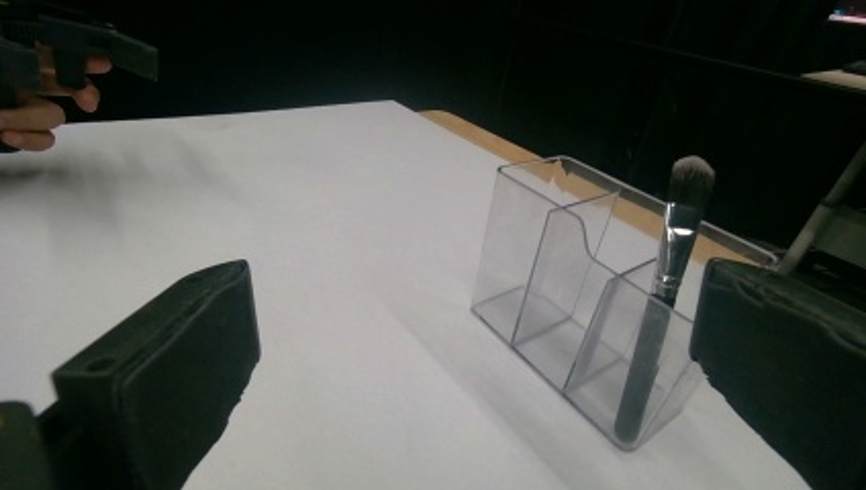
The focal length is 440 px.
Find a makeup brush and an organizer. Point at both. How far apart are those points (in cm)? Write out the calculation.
Makeup brush: at (693, 176), depth ≈ 21.4 cm
Organizer: at (564, 301), depth ≈ 22.5 cm
Gap across the image ≈ 8.6 cm
Depth gap = 22.5 - 21.4 = 1.1 cm
Distance = sqrt(gap across the image^2 + depth gap^2) = sqrt(8.6^2 + 1.1^2) = 8.7 cm
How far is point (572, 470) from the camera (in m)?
0.208
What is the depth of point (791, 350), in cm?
6.7
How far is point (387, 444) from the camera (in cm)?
20.8
